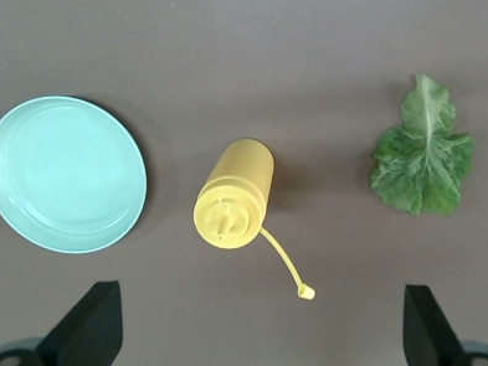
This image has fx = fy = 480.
If the gripper were lined up over the lettuce leaf but meant to reach the bottle at column 231, row 202, which way should it shift in the image, right or left? Left.
Does nudging the bottle at column 231, row 202 toward the right edge of the picture mean closing in on the lettuce leaf sideways? Yes.
